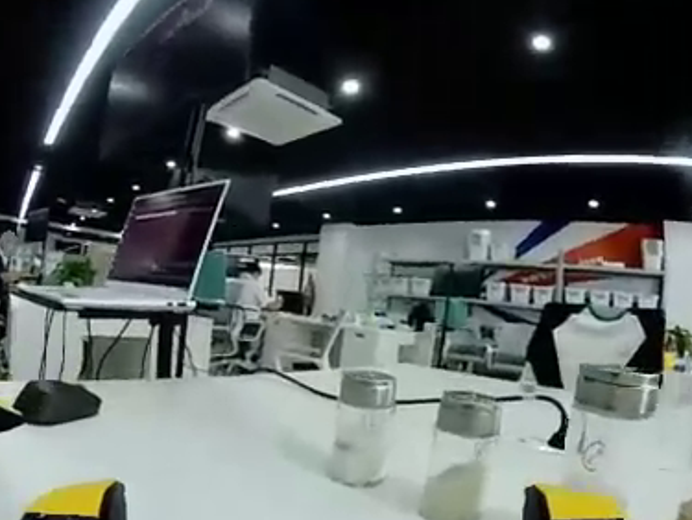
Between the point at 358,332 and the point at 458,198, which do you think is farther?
the point at 458,198

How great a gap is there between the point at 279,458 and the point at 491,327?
199.12 inches

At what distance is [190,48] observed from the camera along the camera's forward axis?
2.186ft

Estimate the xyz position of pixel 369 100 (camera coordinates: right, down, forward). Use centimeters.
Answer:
(24.6, -157.5, 360.4)

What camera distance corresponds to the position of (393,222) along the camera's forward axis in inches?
235.35

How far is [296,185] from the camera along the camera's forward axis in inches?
207.33

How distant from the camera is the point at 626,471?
149mm

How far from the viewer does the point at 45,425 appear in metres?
0.256

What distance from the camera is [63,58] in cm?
252.1

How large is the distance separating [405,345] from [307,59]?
2.888m

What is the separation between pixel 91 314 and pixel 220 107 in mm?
3001

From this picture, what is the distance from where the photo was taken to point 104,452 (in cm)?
24.3

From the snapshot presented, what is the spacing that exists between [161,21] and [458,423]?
41.08 inches

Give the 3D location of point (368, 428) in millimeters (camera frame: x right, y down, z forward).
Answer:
(18, 126, 274)

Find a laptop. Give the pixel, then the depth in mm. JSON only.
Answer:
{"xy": [163, 244], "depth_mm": 730}

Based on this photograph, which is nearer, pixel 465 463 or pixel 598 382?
pixel 598 382

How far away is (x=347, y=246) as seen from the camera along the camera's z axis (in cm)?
599.5

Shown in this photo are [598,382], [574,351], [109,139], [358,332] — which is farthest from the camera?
[358,332]
